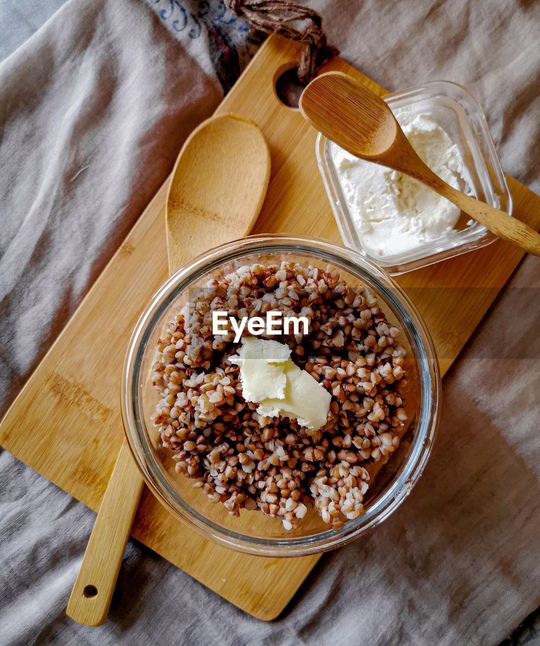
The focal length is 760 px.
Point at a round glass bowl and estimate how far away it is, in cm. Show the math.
Location: (256, 523)
Opposite edges: (158, 496), (406, 298)
Apparent size = sqrt((406 - 158)^2 + (496 - 298)^2) = 317 px
True size ≈ 17.1 cm
Distance from the camera = focal length * true size / apparent size = 760 * 17.1 / 317 = 41.0 cm
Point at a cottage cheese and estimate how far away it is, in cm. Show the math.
Location: (400, 194)
Opposite edges: (362, 245), (447, 133)
Apparent size = sqrt((447 - 362)^2 + (245 - 133)^2) = 141 px
True size ≈ 8.0 cm
Distance from the camera = focal length * true size / apparent size = 760 * 8.0 / 141 = 43.1 cm
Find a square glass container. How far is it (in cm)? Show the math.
Location: (475, 162)
Opposite edges: (380, 265), (477, 102)
Apparent size = sqrt((477 - 380)^2 + (265 - 102)^2) = 190 px
True size ≈ 10.9 cm
Distance from the camera = focal length * true size / apparent size = 760 * 10.9 / 190 = 43.6 cm
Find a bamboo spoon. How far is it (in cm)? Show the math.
Location: (191, 230)
Opposite edges: (82, 622), (237, 118)
Apparent size = sqrt((237 - 82)^2 + (622 - 118)^2) = 527 px
True size ≈ 31.0 cm
Distance from the camera = focal length * true size / apparent size = 760 * 31.0 / 527 = 44.7 cm
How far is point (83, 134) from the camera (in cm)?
48.7
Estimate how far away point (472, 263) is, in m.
0.451
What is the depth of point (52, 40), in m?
0.487
